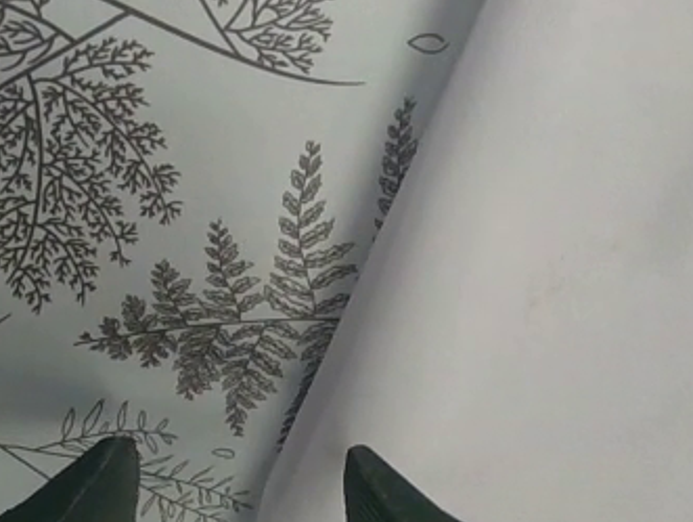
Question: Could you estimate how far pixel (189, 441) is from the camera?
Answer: about 162 millimetres

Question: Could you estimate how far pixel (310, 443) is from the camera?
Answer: about 168 millimetres

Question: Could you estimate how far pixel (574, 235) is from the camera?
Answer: about 164 millimetres

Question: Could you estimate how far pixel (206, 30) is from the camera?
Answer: about 128 millimetres

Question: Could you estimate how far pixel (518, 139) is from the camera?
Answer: about 152 millimetres

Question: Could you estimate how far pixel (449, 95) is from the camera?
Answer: about 146 millimetres

